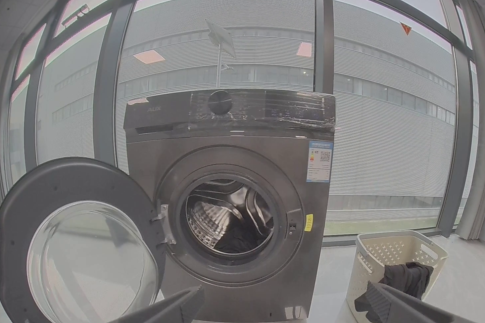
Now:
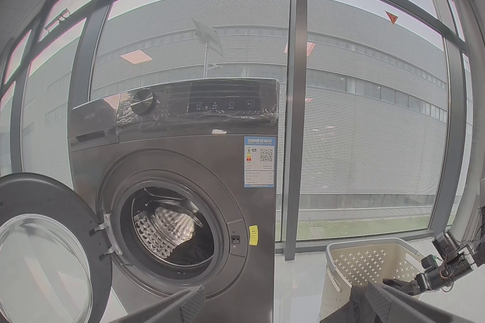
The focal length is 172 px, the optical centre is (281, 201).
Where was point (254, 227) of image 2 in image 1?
[310, 216]
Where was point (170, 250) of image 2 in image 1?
[215, 241]
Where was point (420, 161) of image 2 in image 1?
[430, 163]
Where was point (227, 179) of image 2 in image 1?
[293, 175]
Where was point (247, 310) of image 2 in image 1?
[291, 292]
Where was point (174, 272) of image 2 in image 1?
[225, 260]
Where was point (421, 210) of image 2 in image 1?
[428, 212]
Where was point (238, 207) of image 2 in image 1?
[298, 199]
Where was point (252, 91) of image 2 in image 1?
[316, 103]
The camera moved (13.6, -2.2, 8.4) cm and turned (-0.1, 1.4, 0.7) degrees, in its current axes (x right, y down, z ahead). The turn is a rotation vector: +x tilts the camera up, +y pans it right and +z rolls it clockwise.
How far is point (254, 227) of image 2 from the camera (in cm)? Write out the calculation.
Same point in image 1: (310, 216)
Lens distortion: small
With the camera's turn undone = (310, 216) rotated by (0.1, -1.4, -0.7) degrees = (306, 215)
Shift in x = 306 - 254 = 52 px
Pixels from centre = 306 - 281 = 25 px
Depth = (focal length · move right - pixels from centre · move ahead) / shift = (172 · 13.6 - 25 · 8.4) / 52 = (2339.2 - 210) / 52 = 2129.2 / 52 = 40.9 cm
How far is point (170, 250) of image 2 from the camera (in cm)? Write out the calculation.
Same point in image 1: (215, 241)
Lens distortion: too large to triangulate
Depth by eye ≈ 54.5 cm
